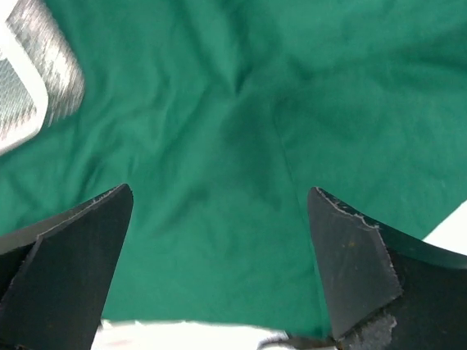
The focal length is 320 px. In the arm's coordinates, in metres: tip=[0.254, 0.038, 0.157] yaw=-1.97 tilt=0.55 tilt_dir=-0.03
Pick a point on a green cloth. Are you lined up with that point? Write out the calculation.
Green cloth: pixel (254, 80)
Where the gripper would land: (261, 119)
Offset right in the picture ~ -0.007 m
Offset up in the picture ~ 0.033 m
Picture right, in the arm's axes = (cos(yaw), sin(yaw)) = (cos(-1.97), sin(-1.97)) = (-0.389, -0.921)
Picture up, in the arm's axes = (-sin(yaw), cos(yaw)) = (0.921, -0.389)
Move = offset right * picture right + offset up * picture up = -0.007 * (-0.389, -0.921) + 0.033 * (0.921, -0.389) = (0.033, -0.006) m
New position = tip + move = (0.254, 0.038) + (0.033, -0.006) = (0.287, 0.032) m
Distance to move = sqrt(0.033**2 + (-0.006)**2) = 0.034 m
Lined up (within 0.02 m)? 0.034 >= 0.02, so no
